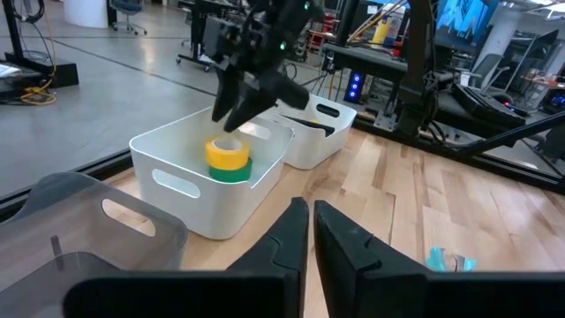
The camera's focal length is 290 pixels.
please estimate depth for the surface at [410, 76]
about 64.1 centimeters
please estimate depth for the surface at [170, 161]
about 37.9 centimeters
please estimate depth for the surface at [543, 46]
about 322.5 centimeters
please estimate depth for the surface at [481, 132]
about 85.8 centimeters
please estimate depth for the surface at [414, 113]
about 69.6 centimeters
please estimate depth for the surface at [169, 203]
about 31.5 centimeters
